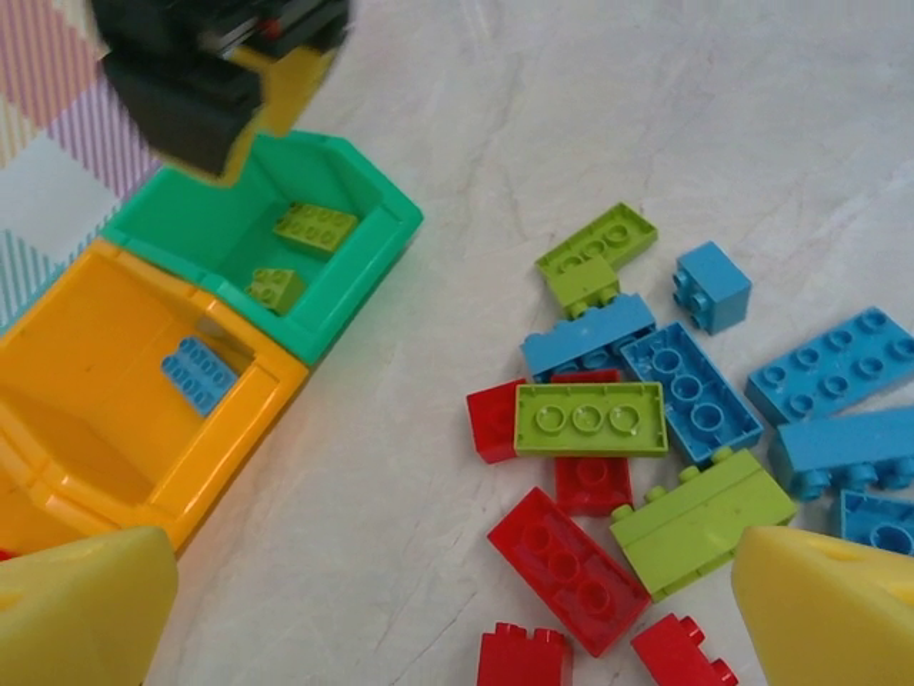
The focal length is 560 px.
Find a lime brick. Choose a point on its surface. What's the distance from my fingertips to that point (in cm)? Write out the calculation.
Where the fingertips would meet: at (453, 557), depth ≈ 9.3 cm
Lime brick: at (597, 420), depth ≈ 25.0 cm
Forward = object depth − fingertip depth = 25.0 − 9.3 = 15.7 cm
Right of the fingertips ≈ 6.6 cm
Down from the fingertips ≈ -0.1 cm
Straight-line distance = √(forward² + right² + down²) = √(15.7² + 6.6² + (-0.1)²) = 17.0 cm
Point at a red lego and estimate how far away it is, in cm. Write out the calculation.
Position in the image: (591, 593)
Edges: (509, 513), (625, 629)
Span in pixels = √((625 − 509)² + (629 − 513)²) = 164 px
Real span ≈ 6.4 cm
Distance = focal length × real span / span in pixels = 560 × 6.4 / 164 = 21.9 cm
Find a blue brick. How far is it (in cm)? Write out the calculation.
Position in the image: (861, 356)
Edges: (815, 338), (849, 406)
Span in pixels = √((849 − 815)² + (406 − 338)²) = 76 px
Real span ≈ 3.2 cm
Distance = focal length × real span / span in pixels = 560 × 3.2 / 76 = 23.6 cm
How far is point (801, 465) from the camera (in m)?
0.21
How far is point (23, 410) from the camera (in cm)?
32.4
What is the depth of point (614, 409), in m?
0.25
